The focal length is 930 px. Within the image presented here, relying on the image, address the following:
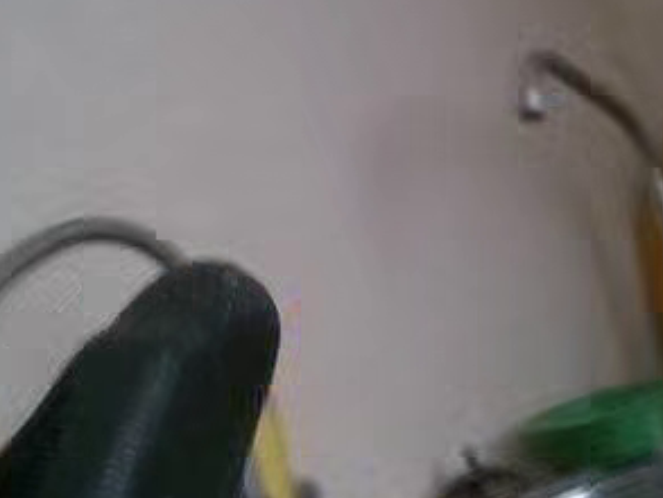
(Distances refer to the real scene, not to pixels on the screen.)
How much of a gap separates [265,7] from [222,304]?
76.1cm

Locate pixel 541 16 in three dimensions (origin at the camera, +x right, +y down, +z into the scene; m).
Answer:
(0.215, -0.237, 0.921)

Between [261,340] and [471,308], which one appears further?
[471,308]

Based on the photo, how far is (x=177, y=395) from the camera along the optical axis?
0.076 metres

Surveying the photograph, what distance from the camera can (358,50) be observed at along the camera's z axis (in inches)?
32.84

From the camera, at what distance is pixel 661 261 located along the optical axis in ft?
2.774

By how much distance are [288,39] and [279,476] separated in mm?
375

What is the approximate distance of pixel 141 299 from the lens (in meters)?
0.093

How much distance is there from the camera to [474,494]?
0.722 metres

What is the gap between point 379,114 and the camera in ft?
2.704

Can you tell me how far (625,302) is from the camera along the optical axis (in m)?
0.887

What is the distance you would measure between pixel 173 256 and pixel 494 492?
0.325m

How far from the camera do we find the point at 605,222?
2.943ft

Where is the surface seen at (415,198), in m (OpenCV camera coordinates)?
(0.075, -0.045, 0.816)

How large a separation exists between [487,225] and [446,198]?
0.047m

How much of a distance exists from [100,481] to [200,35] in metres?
0.764

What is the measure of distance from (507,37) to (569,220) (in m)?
0.191

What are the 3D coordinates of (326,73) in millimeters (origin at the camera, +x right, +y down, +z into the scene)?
(-3, -155, 819)

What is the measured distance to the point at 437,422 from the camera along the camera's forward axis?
2.553 ft
